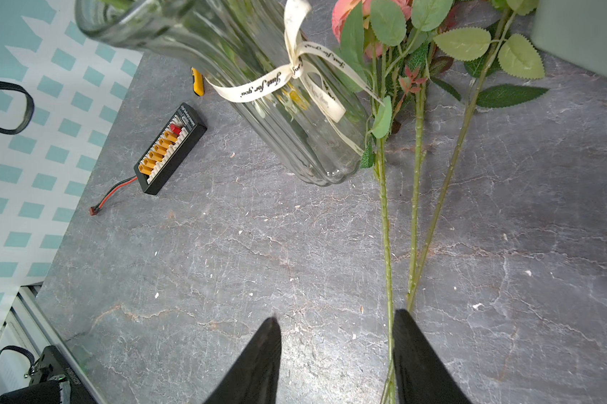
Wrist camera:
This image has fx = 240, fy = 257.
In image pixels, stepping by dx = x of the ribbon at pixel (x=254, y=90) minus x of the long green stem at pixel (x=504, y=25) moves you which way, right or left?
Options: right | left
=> left
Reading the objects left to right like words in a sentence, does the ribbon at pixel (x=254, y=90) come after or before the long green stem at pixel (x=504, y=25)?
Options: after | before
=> before
